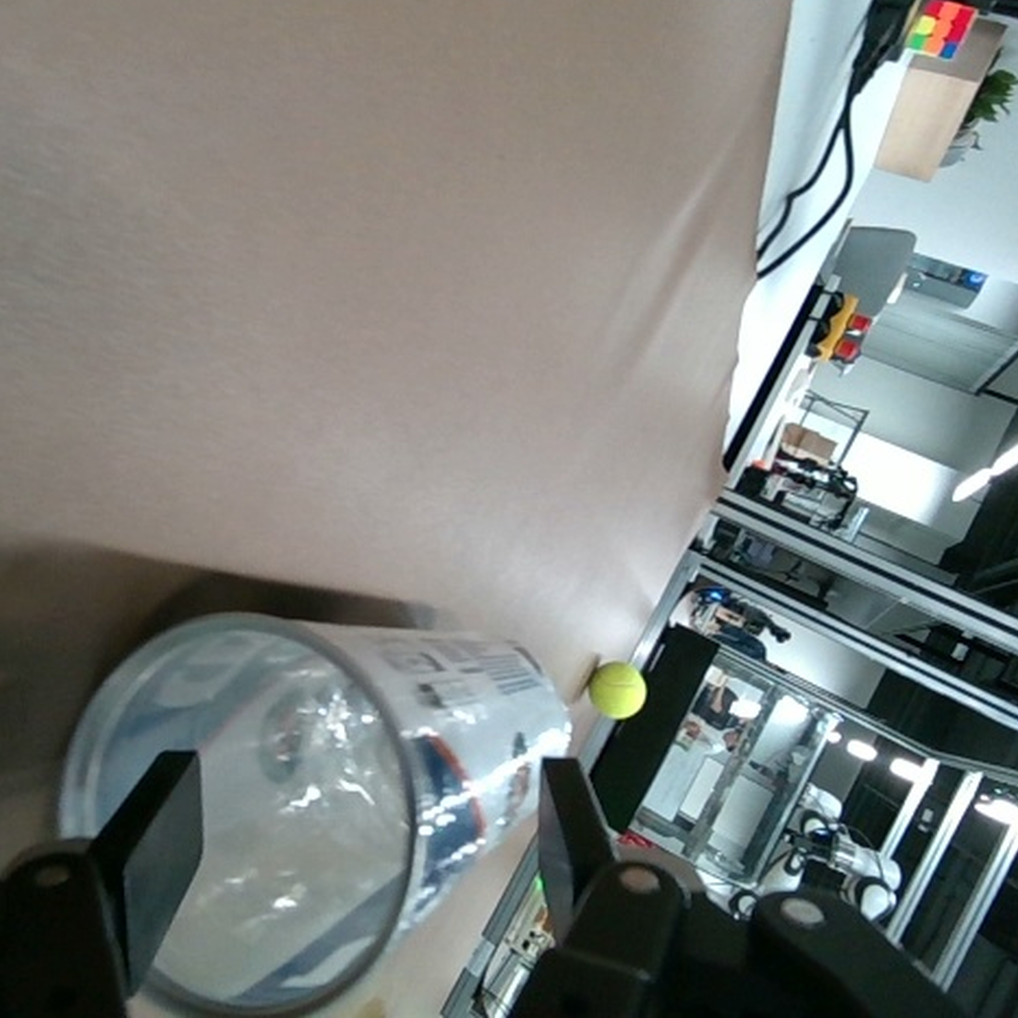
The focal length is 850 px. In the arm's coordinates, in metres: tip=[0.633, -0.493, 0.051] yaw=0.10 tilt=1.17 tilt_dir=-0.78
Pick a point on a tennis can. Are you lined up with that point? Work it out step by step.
Tennis can: pixel (306, 801)
Spot straight below the gripper: (370, 823)
Offset right in the picture ≈ 0.002 m
Offset up in the picture ≈ -0.025 m (measured parallel to the ground, though from here the point appears above the landing spot)
Picture right, in the arm's axes = (cos(yaw), sin(yaw)) = (cos(0.10), sin(0.10)) = (0.995, 0.100)
Picture up, in the arm's axes = (-sin(yaw), cos(yaw)) = (-0.100, 0.995)
Move = offset right × picture right + offset up × picture up = 0.002 × (0.995, 0.100) + (-0.025) × (-0.100, 0.995) = (0.004, -0.025) m
Target = tip + move = (0.633, -0.493) + (0.004, -0.025) = (0.637, -0.518) m
Distance to move = √(0.004² + (-0.025)²) = 0.025 m
Lined up (within 0.02 m)? 0.025 ≥ 0.02, so no
